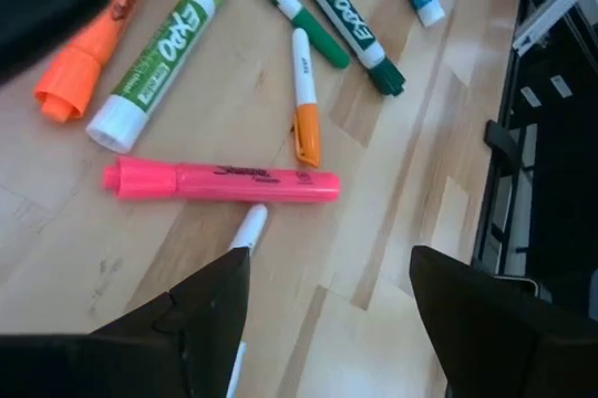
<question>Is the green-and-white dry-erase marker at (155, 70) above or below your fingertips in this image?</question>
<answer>Above.</answer>
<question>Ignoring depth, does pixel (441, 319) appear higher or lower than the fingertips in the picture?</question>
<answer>Lower.</answer>
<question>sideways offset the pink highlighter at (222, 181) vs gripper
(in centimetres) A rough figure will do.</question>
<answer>Left 5 cm.</answer>
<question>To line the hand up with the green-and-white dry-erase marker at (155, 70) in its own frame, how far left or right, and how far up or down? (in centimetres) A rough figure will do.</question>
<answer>Left 7 cm, up 6 cm.</answer>
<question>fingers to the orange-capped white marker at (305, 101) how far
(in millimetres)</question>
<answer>~131 mm.</answer>
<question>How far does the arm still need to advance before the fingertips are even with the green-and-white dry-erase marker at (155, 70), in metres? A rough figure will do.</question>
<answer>~0.07 m.</answer>
